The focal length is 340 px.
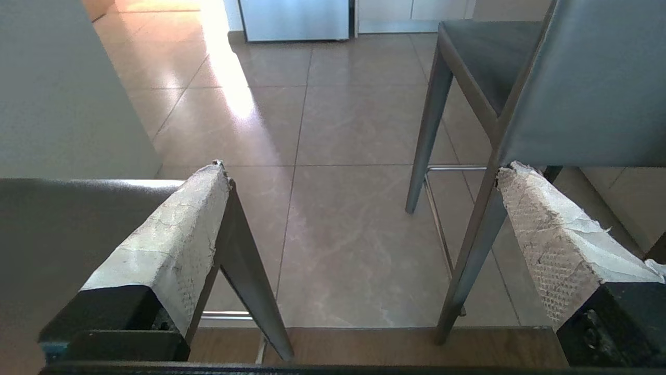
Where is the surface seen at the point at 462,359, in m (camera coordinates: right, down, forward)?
(0.306, 0.404, 0.799)

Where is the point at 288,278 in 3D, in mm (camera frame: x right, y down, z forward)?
(-131, 248, 955)

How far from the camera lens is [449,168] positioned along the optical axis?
1.221 m

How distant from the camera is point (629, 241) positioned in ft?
3.317

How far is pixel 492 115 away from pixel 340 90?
1285 mm

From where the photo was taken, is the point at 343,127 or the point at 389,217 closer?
the point at 389,217

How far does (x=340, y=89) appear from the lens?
1.696 meters

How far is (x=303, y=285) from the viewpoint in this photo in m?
0.941

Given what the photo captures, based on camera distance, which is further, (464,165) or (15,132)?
(464,165)

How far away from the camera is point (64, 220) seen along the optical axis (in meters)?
0.330

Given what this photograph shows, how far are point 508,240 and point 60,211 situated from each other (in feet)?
3.515

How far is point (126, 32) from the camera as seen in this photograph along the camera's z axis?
2.327 meters

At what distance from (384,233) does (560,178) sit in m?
0.701

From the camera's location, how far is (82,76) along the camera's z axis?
89.2 centimetres

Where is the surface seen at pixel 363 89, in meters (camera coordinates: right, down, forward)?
(0.144, -0.504, 1.689)

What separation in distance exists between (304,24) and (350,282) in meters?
1.685

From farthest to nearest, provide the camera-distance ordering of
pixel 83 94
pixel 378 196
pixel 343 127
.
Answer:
pixel 343 127 → pixel 378 196 → pixel 83 94

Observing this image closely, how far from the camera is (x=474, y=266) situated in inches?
23.63

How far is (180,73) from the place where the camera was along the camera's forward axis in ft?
6.125

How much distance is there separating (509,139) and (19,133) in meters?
0.953

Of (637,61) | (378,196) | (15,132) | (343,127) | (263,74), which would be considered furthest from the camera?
(263,74)

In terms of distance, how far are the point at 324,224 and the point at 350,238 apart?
0.332 feet

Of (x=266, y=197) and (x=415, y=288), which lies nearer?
(x=415, y=288)
